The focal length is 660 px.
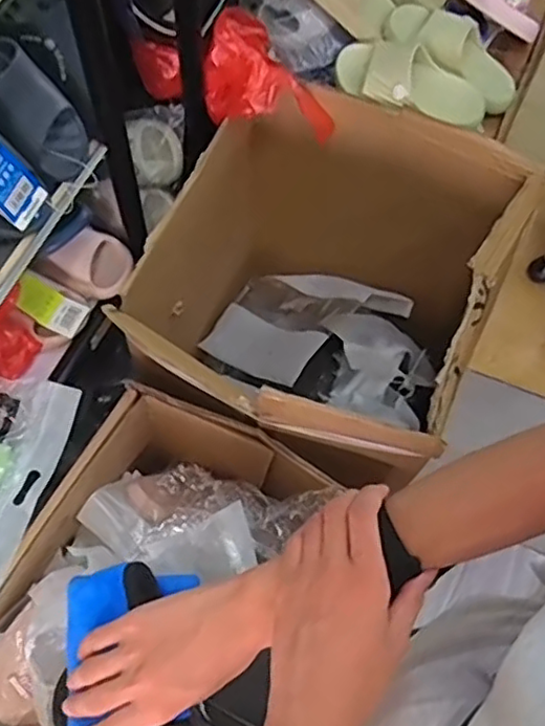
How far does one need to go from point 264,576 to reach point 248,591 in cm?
1.5

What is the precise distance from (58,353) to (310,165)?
537 millimetres

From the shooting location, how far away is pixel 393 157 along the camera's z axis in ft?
3.591

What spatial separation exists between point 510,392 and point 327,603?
4.895 feet

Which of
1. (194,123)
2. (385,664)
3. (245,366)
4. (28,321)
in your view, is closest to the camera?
(385,664)

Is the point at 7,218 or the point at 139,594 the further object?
the point at 7,218

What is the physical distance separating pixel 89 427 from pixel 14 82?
2.208 feet

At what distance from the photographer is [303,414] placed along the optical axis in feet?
2.764

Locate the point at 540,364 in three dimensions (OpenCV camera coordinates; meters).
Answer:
(0.739, 0.006, 1.844)

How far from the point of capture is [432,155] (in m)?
1.061

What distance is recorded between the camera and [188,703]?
449 millimetres

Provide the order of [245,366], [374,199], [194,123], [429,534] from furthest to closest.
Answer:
[245,366], [374,199], [194,123], [429,534]

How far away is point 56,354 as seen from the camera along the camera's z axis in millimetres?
976

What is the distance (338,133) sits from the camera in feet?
3.566

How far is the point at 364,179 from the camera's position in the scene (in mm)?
1157

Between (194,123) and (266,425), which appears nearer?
(266,425)

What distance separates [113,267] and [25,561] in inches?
18.28

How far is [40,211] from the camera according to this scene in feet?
2.599

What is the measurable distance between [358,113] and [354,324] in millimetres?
372

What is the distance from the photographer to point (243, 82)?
995mm

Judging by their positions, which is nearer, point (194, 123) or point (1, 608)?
point (1, 608)

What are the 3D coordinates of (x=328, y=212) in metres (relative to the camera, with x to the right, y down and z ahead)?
(0.103, -0.277, 1.250)

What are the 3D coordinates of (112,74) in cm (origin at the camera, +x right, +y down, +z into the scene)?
(-18.2, -32.7, 77.8)
